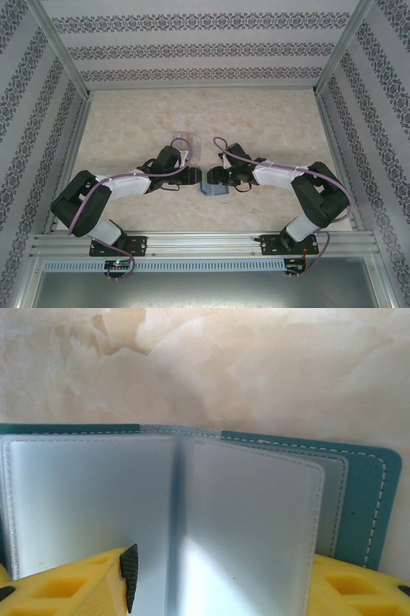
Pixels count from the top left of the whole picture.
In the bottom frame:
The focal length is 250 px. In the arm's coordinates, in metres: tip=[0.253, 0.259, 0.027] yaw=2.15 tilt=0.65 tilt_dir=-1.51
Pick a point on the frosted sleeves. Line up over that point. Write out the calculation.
Frosted sleeves: at (250, 520)
Going straight down, the gripper lands at: (206, 560)
Gap right in the image ≈ 0.019 m
Gap up in the image ≈ 0.022 m
Image right, in the arm's axes = (cos(yaw), sin(yaw)) = (cos(2.15), sin(2.15)) = (-0.547, 0.837)
Image up, in the arm's axes = (-sin(yaw), cos(yaw)) = (-0.837, -0.547)
Move = gap right × image right + gap up × image up = 0.019 × (-0.547, 0.837) + 0.022 × (-0.837, -0.547) = (-0.029, 0.004) m
New position = tip + move = (0.253, 0.259) + (-0.029, 0.004) = (0.224, 0.263) m
Length of the move = √((-0.029)² + 0.004²) = 0.029 m
Lined up before moving (within 0.02 m)? 0.029 ≥ 0.02, so no
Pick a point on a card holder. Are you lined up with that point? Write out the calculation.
Card holder: at (374, 500)
Going straight down, the gripper lands at: (206, 560)
Gap right in the image ≈ 0.050 m
Gap up in the image ≈ 0.027 m
Image right, in the arm's axes = (cos(yaw), sin(yaw)) = (cos(2.15), sin(2.15)) = (-0.547, 0.837)
Image up, in the arm's axes = (-sin(yaw), cos(yaw)) = (-0.837, -0.547)
Move = gap right × image right + gap up × image up = 0.050 × (-0.547, 0.837) + 0.027 × (-0.837, -0.547) = (-0.050, 0.027) m
New position = tip + move = (0.253, 0.259) + (-0.050, 0.027) = (0.203, 0.286) m
Length of the move = √((-0.050)² + 0.027²) = 0.057 m
Lined up (within 0.02 m)? 0.057 ≥ 0.02, so no
